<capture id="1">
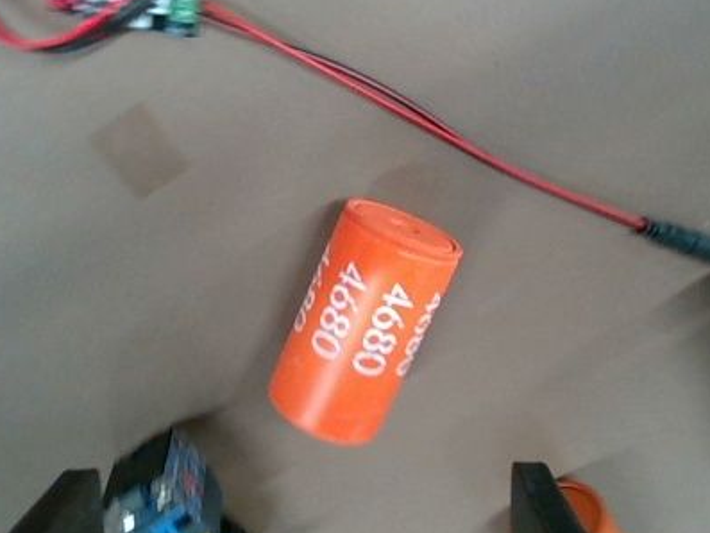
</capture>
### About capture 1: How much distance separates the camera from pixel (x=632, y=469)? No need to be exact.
Roughly 0.33 m

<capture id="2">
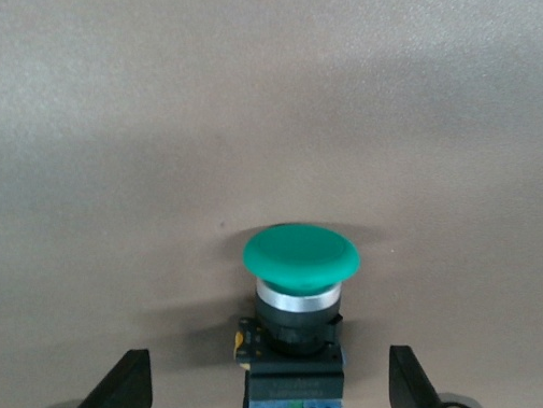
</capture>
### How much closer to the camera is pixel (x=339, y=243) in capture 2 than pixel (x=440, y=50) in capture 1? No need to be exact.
0.11 m

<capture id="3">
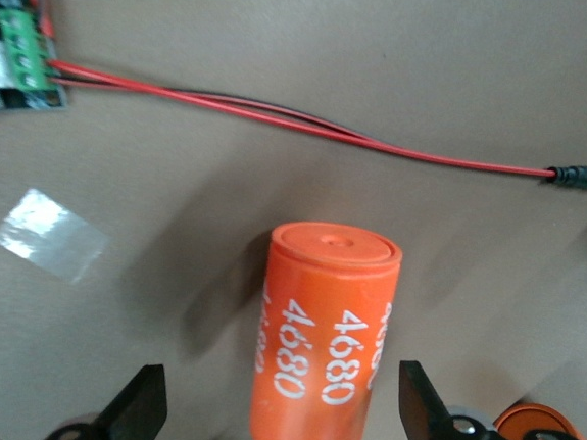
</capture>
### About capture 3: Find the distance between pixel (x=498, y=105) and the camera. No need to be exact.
Roughly 0.16 m

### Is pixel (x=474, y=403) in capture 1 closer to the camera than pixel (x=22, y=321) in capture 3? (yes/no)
No

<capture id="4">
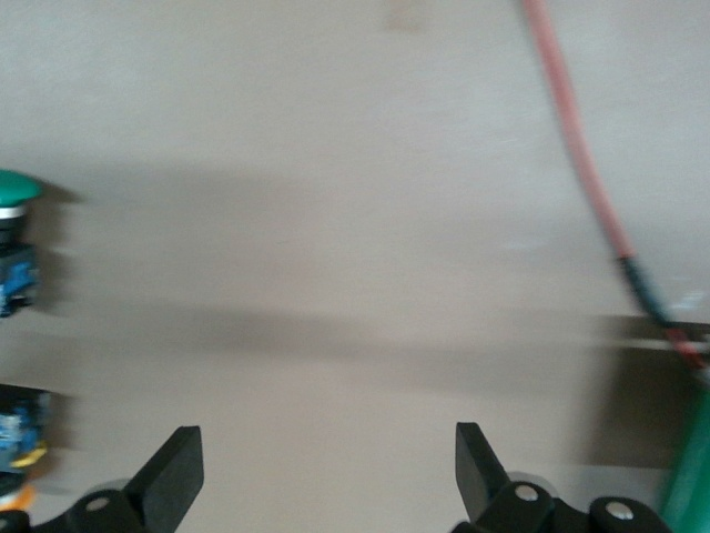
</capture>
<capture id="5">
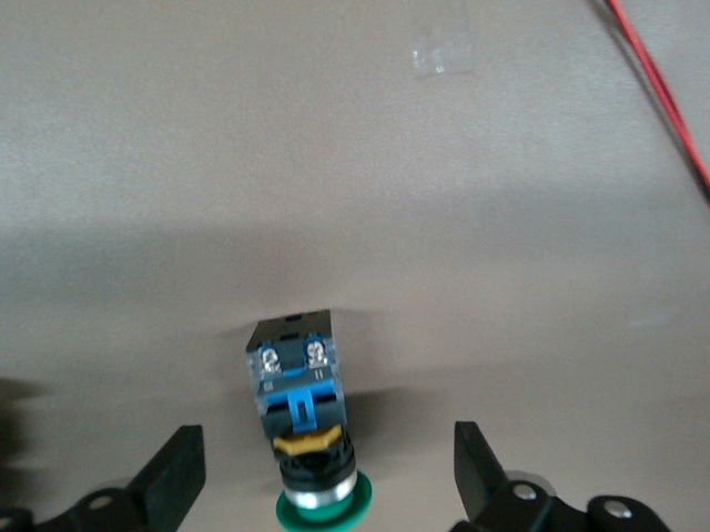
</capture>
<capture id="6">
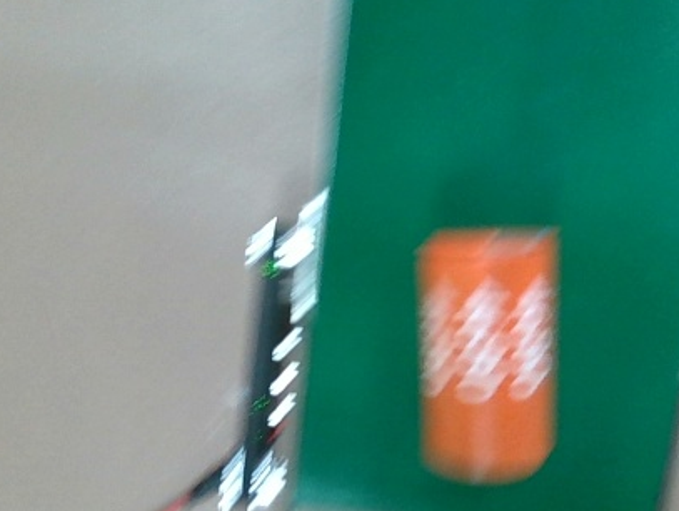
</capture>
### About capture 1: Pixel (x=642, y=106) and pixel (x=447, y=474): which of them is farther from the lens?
Pixel (x=447, y=474)

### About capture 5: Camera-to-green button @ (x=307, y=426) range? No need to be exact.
Roughly 0.15 m

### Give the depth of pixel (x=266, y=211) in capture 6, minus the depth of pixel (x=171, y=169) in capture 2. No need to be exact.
0.18 m

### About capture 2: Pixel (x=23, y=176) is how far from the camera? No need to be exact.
Roughly 0.14 m

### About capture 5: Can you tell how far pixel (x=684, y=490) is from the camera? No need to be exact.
Roughly 0.21 m

